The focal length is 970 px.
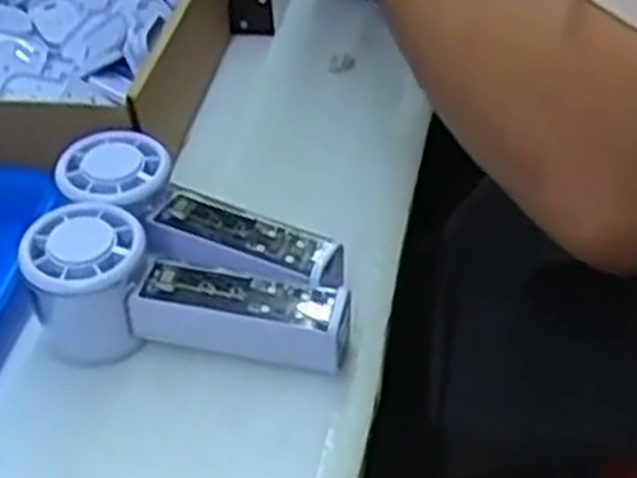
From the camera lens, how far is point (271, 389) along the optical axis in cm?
45.5

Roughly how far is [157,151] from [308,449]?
0.587ft

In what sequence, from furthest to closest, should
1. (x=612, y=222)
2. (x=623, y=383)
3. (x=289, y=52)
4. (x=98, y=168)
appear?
(x=289, y=52) → (x=623, y=383) → (x=98, y=168) → (x=612, y=222)

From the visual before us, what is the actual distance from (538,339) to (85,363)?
0.288 metres

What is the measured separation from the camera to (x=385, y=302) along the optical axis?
49.4 cm

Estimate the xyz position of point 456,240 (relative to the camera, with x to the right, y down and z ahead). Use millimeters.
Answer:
(88, 1, 618)

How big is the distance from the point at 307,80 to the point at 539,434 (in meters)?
0.285

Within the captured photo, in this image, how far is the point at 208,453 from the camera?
434 millimetres

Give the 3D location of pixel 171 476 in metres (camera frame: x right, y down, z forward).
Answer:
(-0.065, 0.104, 0.427)

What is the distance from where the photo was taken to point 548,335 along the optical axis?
60.7cm

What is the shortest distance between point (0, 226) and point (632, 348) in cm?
37.9

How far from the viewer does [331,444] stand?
0.423 meters

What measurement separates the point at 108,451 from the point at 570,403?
315mm

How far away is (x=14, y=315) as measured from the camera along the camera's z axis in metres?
0.462

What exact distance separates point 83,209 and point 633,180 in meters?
0.255

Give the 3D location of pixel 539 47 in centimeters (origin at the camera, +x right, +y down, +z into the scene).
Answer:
(9.2, -8.0, 40.4)

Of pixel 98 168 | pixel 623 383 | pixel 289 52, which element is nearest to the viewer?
pixel 98 168

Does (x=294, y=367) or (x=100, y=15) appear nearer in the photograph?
(x=294, y=367)

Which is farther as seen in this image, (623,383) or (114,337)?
(623,383)

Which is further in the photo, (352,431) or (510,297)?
(510,297)

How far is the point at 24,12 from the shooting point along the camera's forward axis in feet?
2.017

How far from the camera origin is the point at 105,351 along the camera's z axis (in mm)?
473

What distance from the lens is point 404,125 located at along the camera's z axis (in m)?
0.607
